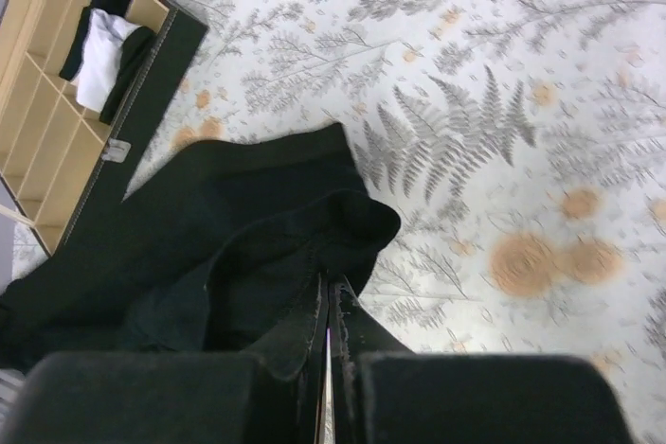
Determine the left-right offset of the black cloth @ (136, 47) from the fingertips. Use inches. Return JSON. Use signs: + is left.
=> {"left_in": 7.7}
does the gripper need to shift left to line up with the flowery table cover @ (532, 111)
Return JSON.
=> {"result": false}
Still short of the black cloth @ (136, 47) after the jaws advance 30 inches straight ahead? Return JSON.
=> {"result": false}
